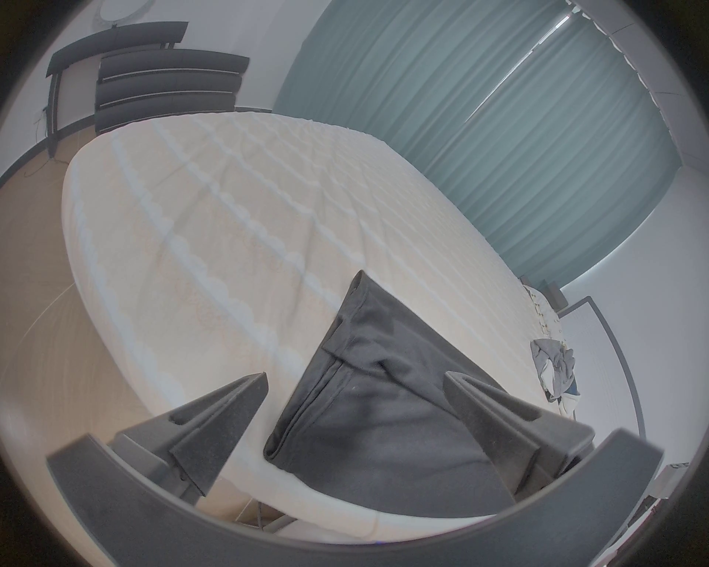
Is the distance from the camera to the spot at pixel (240, 271) smaller than the distance from the camera to the spot at pixel (458, 141)? Format: JSON

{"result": true}

Please report the distance between the lens and the spot at pixel (432, 367). (Unit: metres) Format: JSON

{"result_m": 0.197}

Find the distance between the spot at pixel (336, 198) and the spot at pixel (240, 271). (Unit: metres) Format: JSON

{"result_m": 0.214}

